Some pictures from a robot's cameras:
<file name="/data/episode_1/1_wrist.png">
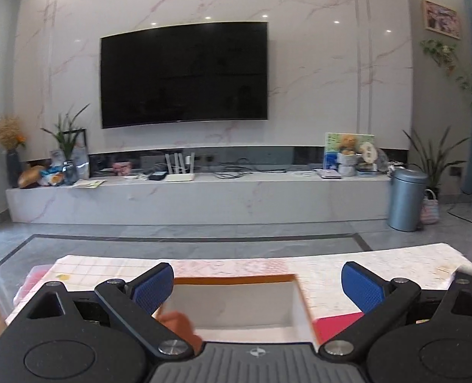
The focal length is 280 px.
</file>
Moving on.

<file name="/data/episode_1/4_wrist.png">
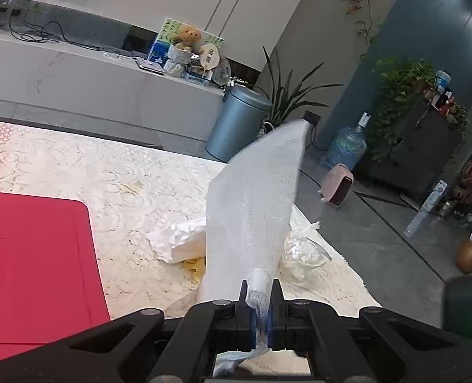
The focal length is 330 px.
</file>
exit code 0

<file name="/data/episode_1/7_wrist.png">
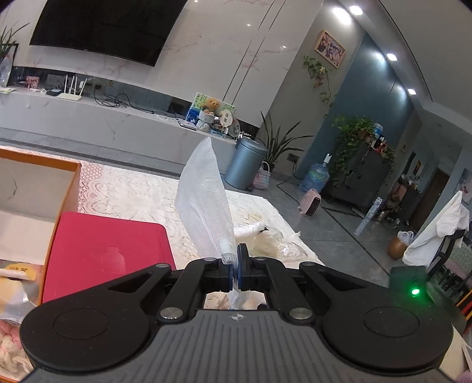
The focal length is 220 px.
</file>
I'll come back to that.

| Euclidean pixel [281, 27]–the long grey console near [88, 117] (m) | 1.86 |
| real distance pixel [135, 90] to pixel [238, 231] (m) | 1.70 |
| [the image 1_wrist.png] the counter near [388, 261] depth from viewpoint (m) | 0.65 |
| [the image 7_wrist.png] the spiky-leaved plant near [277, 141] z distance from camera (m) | 2.14 |
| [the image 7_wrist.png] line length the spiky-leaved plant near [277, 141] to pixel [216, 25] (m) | 1.28 |
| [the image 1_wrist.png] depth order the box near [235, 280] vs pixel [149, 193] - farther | pixel [149, 193] |
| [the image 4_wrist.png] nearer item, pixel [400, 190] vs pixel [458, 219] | pixel [400, 190] |
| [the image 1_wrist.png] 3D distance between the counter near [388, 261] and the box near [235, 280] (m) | 0.45 |
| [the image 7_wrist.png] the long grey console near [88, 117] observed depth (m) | 1.27 |
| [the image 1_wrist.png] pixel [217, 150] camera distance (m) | 2.01 |
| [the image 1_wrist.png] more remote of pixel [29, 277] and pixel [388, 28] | pixel [388, 28] |
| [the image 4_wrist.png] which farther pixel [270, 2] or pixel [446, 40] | pixel [446, 40] |
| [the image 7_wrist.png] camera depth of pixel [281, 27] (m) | 1.59 |
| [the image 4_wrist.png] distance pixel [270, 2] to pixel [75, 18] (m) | 1.16 |
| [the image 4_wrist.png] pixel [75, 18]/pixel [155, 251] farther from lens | pixel [75, 18] |
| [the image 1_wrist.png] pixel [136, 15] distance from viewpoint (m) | 1.69 |
